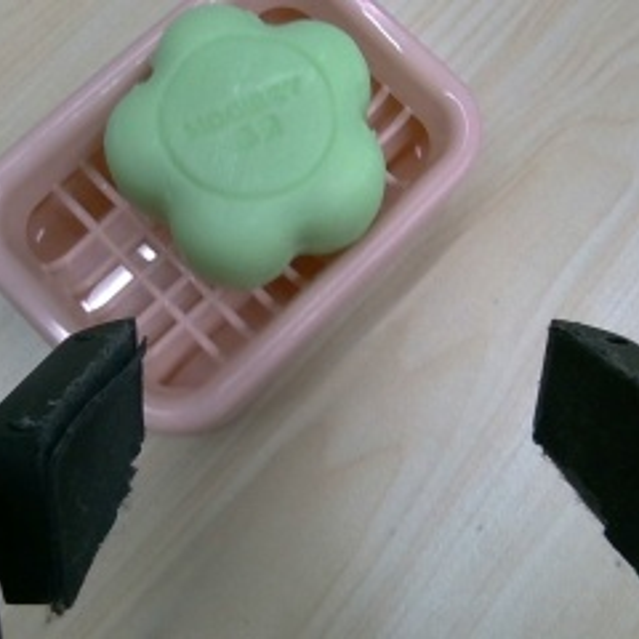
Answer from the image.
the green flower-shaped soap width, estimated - 6.3 cm.
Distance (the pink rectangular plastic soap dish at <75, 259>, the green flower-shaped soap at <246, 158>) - 6.1 cm.
